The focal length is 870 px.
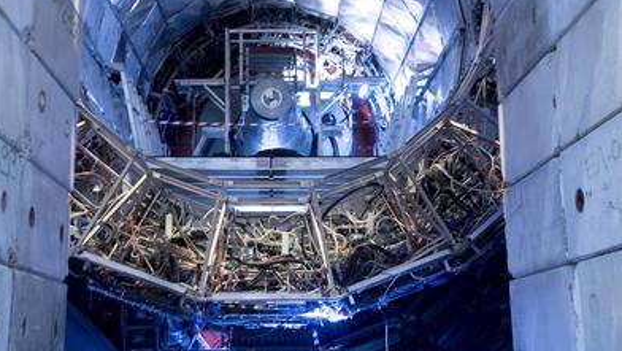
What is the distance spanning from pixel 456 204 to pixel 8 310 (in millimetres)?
6329

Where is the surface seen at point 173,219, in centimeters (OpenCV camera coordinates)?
(-159, 52, 995)

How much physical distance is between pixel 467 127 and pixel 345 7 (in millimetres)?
6581

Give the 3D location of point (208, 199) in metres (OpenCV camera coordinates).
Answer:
(-1.21, 0.28, 10.16)

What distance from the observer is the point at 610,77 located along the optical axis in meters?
3.56

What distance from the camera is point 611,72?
11.6 ft

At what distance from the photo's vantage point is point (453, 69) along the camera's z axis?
429 inches

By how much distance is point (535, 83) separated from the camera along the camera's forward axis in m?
4.61

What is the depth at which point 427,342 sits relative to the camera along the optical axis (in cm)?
1241

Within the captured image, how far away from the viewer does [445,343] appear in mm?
12166

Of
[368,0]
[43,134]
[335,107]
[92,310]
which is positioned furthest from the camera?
[335,107]

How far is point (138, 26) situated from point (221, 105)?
7.62ft

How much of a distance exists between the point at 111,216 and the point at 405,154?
3319mm

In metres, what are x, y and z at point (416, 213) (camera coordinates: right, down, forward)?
(1.17, 0.43, 9.81)

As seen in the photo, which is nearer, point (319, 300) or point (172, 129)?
point (319, 300)

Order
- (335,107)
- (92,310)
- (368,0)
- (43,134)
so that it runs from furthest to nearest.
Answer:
(335,107)
(368,0)
(92,310)
(43,134)

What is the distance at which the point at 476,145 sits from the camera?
9168 millimetres

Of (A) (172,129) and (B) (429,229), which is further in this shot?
(A) (172,129)

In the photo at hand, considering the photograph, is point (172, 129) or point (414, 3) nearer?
point (414, 3)

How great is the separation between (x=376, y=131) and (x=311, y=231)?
7030 mm

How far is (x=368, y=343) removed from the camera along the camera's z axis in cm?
1281

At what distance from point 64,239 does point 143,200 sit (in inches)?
178

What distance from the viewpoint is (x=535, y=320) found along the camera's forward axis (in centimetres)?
472
